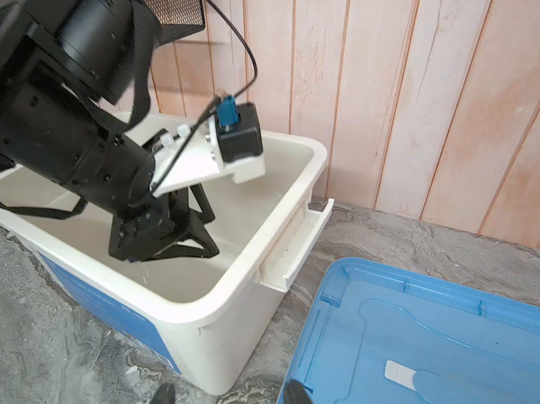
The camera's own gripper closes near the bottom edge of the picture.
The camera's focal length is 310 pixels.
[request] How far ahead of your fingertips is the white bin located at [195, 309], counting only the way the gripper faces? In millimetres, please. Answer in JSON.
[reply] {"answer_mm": 86}
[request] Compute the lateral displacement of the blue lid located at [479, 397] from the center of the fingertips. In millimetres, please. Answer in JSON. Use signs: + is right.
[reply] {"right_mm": 233}
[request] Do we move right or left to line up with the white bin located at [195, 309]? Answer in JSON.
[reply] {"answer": "left"}
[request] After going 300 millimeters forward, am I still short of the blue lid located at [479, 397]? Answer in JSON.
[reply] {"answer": false}
